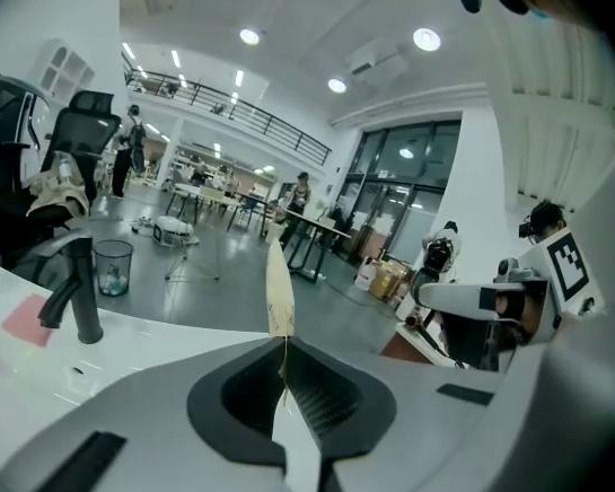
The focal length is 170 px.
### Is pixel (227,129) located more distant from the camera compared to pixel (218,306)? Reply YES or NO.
YES

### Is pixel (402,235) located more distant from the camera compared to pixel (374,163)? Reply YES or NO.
NO

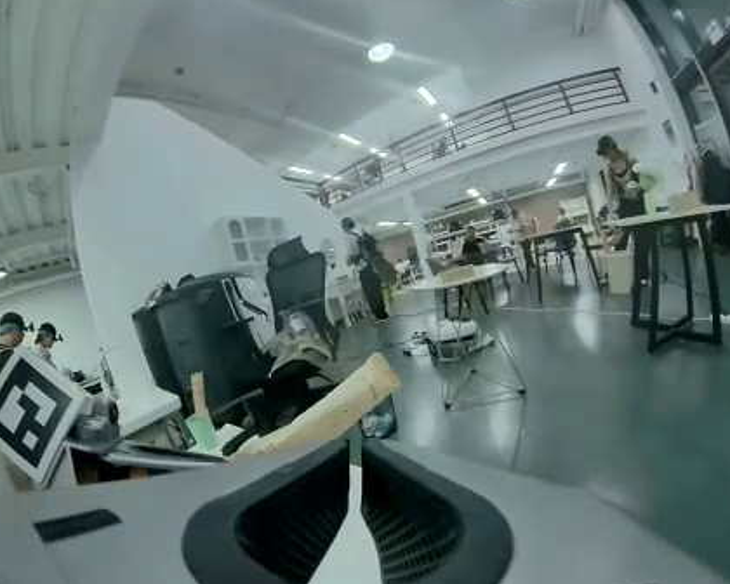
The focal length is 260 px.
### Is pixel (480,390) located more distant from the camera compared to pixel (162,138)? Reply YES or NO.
NO

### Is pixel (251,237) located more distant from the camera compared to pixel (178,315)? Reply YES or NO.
YES

